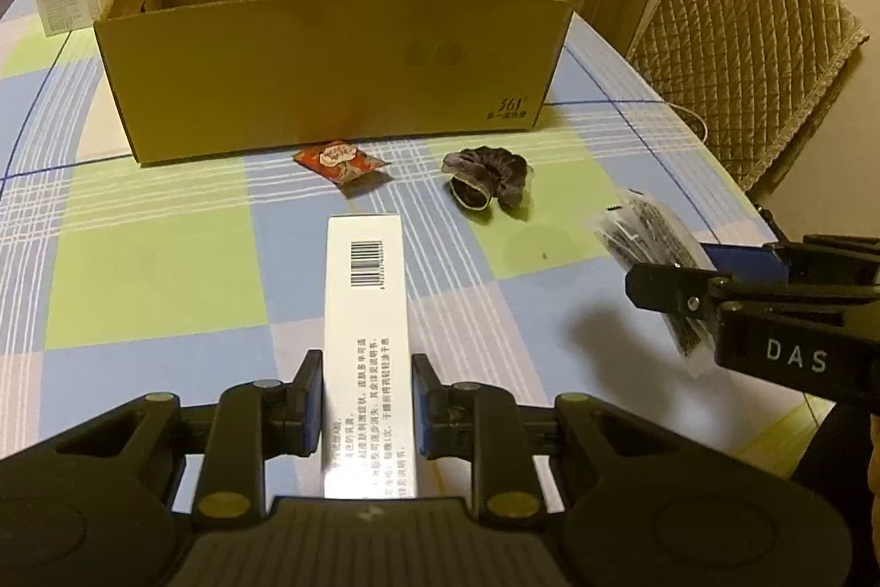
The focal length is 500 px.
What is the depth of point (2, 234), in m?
0.311
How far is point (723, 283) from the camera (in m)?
0.140
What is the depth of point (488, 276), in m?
0.320
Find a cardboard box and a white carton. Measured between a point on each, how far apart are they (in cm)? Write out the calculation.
Cardboard box: at (267, 30), depth: about 29.3 cm
White carton: at (370, 437), depth: about 13.0 cm
Gap in the image plane: about 20.2 cm
Depth gap = 29.3 - 13.0 = 16.3 cm
Straight-line distance = sqrt(gap in the image plane^2 + depth gap^2) = sqrt(20.2^2 + 16.3^2) = 26.0 cm
